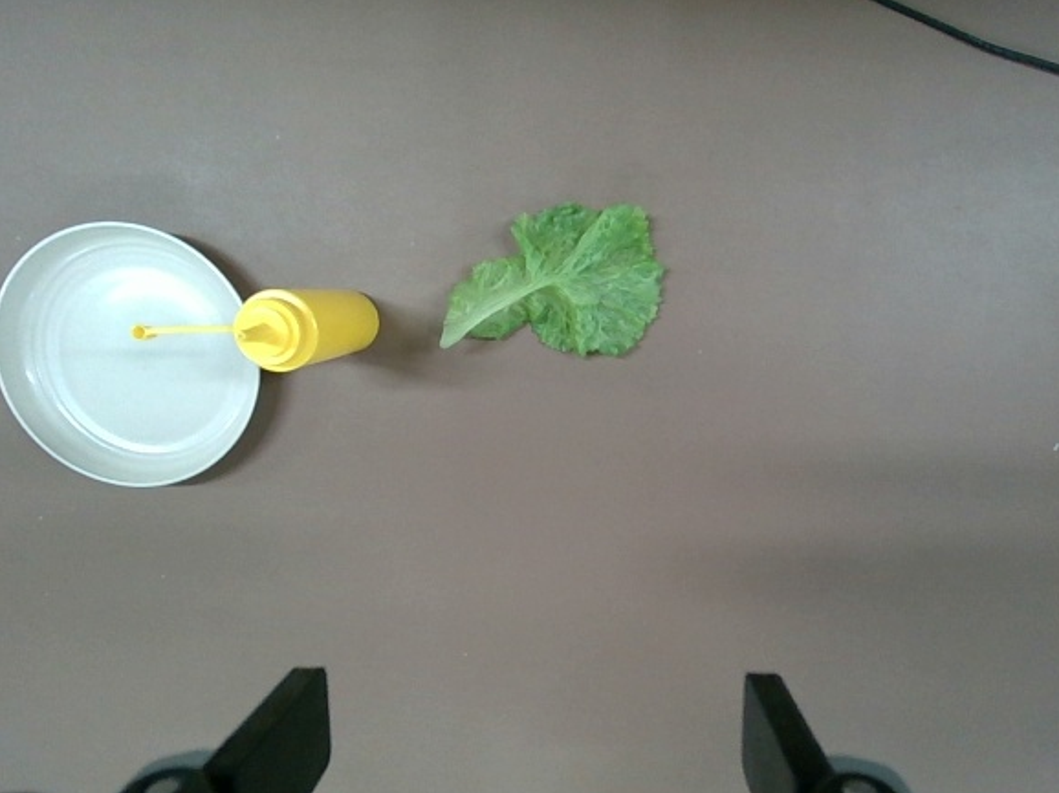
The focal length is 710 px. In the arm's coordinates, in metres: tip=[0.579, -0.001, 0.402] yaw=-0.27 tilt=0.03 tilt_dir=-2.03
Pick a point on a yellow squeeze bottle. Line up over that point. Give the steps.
Yellow squeeze bottle: pixel (312, 326)
Spot straight below the gripper: (573, 432)
Error right in the picture ≈ -0.150 m
Error up in the picture ≈ 0.084 m
Picture right, in the arm's axes = (cos(yaw), sin(yaw)) = (cos(-0.27), sin(-0.27)) = (0.964, -0.267)
Picture up, in the arm's axes = (-sin(yaw), cos(yaw)) = (0.267, 0.964)
Move = error right × picture right + error up × picture up = -0.150 × (0.964, -0.267) + 0.084 × (0.267, 0.964) = (-0.122, 0.121) m
New position = tip + move = (0.579, -0.001) + (-0.122, 0.121) = (0.457, 0.120) m
Length of the move = √((-0.122)² + 0.121²) = 0.172 m
Lined up to begin with (within 0.02 m)? 0.172 ≥ 0.02, so no
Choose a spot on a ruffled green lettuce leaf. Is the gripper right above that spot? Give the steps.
Ruffled green lettuce leaf: pixel (568, 284)
Spot straight below the gripper: (573, 432)
Error right in the picture ≈ -0.002 m
Error up in the picture ≈ 0.113 m
Picture right, in the arm's axes = (cos(yaw), sin(yaw)) = (cos(-0.27), sin(-0.27)) = (0.964, -0.267)
Picture up, in the arm's axes = (-sin(yaw), cos(yaw)) = (0.267, 0.964)
Move = error right × picture right + error up × picture up = -0.002 × (0.964, -0.267) + 0.113 × (0.267, 0.964) = (0.028, 0.109) m
New position = tip + move = (0.579, -0.001) + (0.028, 0.109) = (0.607, 0.108) m
Length of the move = √(0.028² + 0.109²) = 0.113 m
Lined up (within 0.02 m)? 0.113 ≥ 0.02, so no
